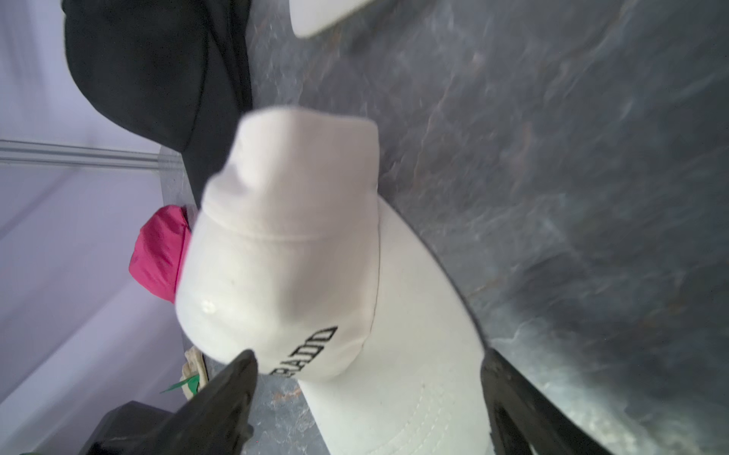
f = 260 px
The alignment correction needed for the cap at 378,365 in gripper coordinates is 0.007 m right and 0.057 m down.
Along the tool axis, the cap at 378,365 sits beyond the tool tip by 0.041 m.
